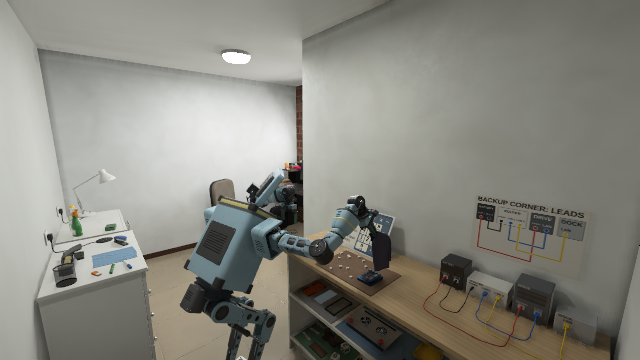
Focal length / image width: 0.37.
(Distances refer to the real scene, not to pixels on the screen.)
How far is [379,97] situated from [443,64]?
42.7 cm

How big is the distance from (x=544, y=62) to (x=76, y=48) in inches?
144.03

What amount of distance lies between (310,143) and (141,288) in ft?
5.21

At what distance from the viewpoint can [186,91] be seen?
10.787ft

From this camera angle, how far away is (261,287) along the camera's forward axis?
267.1 cm

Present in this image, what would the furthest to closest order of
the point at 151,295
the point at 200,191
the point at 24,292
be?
the point at 200,191 > the point at 151,295 > the point at 24,292

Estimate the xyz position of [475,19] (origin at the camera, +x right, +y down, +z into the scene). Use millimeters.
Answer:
(760, -784, 1237)

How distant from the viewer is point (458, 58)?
1312 mm

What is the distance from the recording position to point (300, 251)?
3.961 ft

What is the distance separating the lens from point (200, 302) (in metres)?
1.31

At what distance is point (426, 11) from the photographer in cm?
140.5

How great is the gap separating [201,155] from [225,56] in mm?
1513

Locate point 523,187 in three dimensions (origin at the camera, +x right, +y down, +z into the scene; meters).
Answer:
(0.941, 0.035, 1.171)

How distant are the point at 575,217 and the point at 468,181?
426 millimetres

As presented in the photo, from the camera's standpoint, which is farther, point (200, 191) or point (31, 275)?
point (200, 191)

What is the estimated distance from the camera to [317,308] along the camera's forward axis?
1639 mm

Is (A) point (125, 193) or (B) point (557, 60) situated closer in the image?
(B) point (557, 60)

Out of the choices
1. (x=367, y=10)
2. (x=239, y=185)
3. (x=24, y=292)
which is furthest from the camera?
(x=239, y=185)

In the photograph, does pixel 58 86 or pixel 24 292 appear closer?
pixel 24 292

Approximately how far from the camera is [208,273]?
1.31 metres

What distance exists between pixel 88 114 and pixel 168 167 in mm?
939

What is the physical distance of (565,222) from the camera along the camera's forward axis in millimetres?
1076

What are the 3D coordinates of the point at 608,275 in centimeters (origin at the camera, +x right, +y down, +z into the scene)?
(114.0, 37.7, 100.1)
